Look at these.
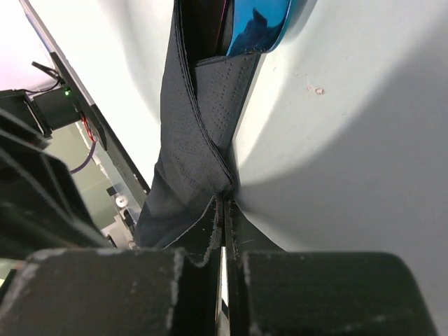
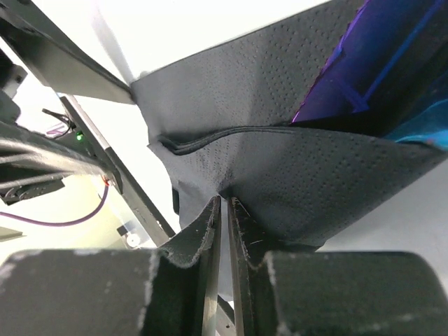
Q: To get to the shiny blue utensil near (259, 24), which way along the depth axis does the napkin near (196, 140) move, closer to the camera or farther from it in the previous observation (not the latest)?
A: closer
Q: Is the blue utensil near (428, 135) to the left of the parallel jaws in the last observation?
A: No
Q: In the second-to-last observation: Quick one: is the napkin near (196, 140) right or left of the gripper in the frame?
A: left
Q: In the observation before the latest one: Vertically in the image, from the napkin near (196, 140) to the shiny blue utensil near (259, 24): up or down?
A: up
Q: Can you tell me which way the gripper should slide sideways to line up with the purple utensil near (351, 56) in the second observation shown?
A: right
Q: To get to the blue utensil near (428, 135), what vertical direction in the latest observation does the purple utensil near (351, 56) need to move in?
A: down
